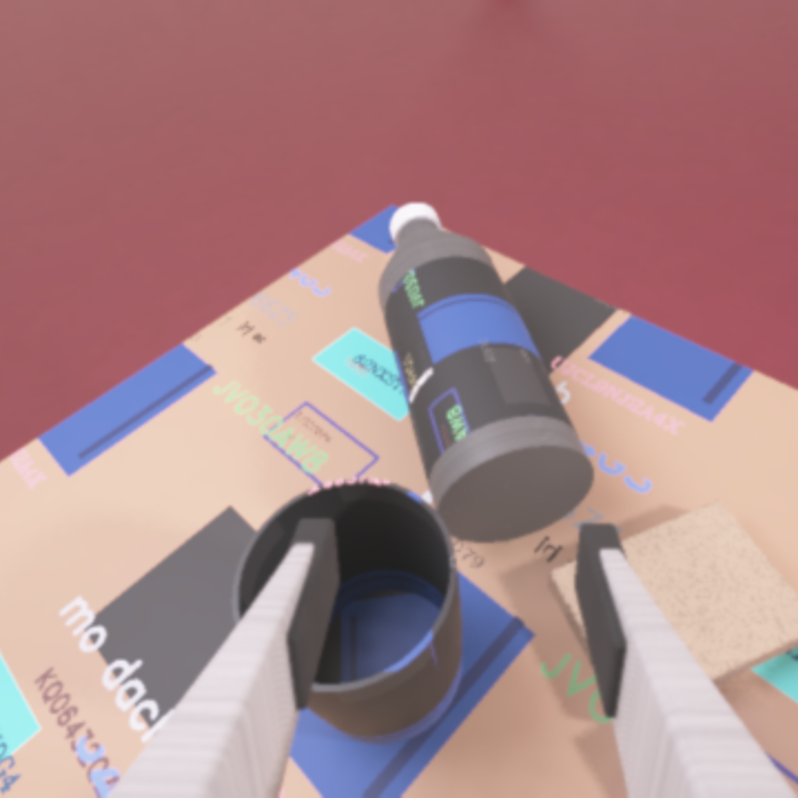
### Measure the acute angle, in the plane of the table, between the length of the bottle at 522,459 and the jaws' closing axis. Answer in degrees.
75°

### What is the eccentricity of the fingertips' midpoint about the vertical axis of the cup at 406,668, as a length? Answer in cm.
5.0 cm

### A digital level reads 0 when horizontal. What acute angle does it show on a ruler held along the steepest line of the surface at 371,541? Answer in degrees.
87°

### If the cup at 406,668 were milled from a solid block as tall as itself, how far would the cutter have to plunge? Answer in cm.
7.7 cm

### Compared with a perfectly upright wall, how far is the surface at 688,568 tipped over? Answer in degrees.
90°

